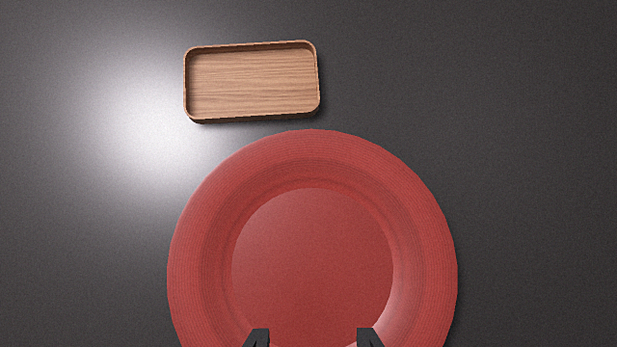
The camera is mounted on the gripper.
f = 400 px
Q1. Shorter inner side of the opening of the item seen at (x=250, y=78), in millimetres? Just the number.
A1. 68

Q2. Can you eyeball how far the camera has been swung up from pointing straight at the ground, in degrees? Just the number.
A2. 12

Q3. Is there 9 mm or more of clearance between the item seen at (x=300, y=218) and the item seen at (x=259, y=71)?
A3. Yes.

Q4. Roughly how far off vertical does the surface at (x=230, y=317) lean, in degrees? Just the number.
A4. 72

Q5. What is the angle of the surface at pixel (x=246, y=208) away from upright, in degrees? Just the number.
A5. 72

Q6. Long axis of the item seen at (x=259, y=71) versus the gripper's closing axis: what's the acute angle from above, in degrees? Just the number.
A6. 4

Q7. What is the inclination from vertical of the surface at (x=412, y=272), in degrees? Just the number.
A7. 72

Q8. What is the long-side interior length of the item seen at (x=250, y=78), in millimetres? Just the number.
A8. 119

